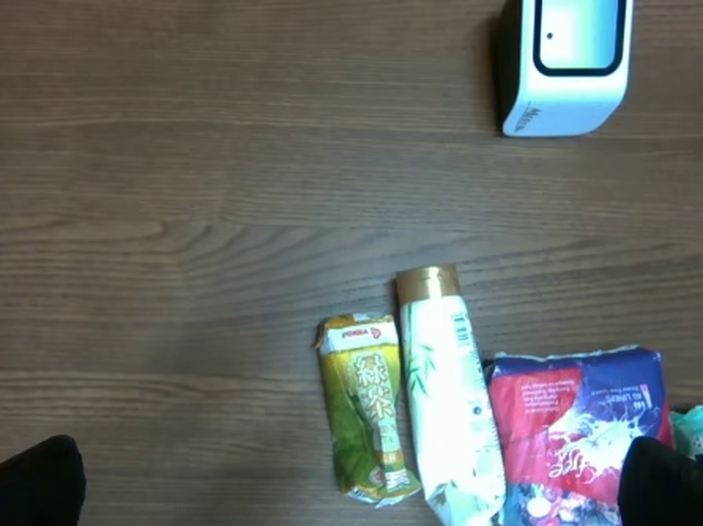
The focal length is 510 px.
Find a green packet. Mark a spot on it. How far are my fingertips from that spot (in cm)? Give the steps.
Where the fingertips would meet: pixel (337, 466), depth: about 9.5 cm
Green packet: pixel (360, 344), depth: about 37.1 cm
Ahead = object depth - fingertip depth = 37.1 - 9.5 = 27.6 cm
Right of the fingertips: about 1.3 cm
Down from the fingertips: about 0.9 cm
Distance = sqrt(ahead^2 + right^2 + down^2) = sqrt(27.6^2 + 1.3^2 + 0.9^2) = 27.6 cm
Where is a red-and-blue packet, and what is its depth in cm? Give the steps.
Position in the image: (580, 402)
Opposite edges: (502, 448), (670, 434)
Size in the image = sqrt((670 - 502)^2 + (448 - 434)^2) = 169 px
Physical size: about 12.3 cm
Depth = focal length * physical size / size in the image = 510 * 12.3 / 169 = 37.1 cm
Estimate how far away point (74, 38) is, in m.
0.44
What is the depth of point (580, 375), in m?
0.37
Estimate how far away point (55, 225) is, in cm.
41.3
